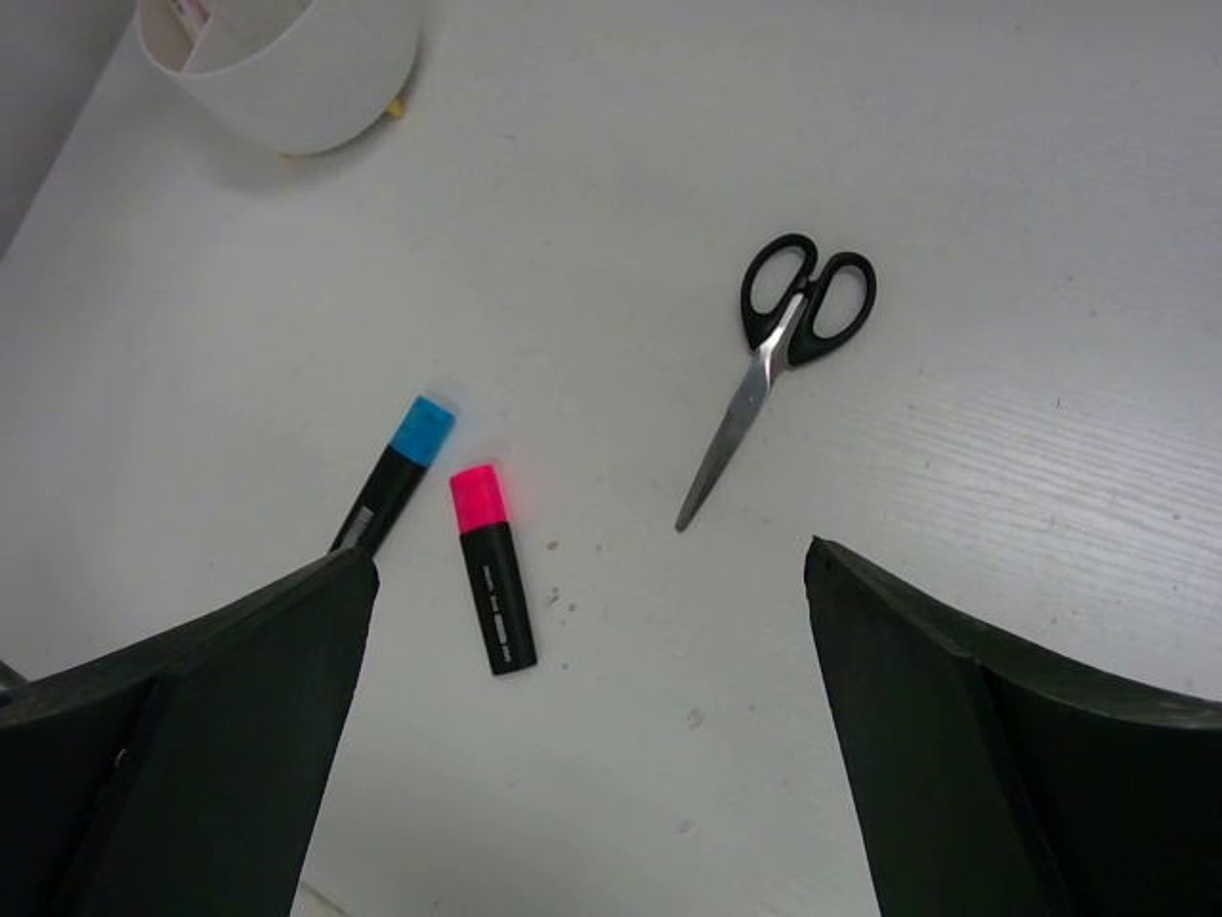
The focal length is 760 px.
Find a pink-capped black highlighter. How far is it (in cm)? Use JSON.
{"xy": [485, 533], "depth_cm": 37.8}
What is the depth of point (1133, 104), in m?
0.35
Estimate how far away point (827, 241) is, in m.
0.38
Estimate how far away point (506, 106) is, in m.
0.46
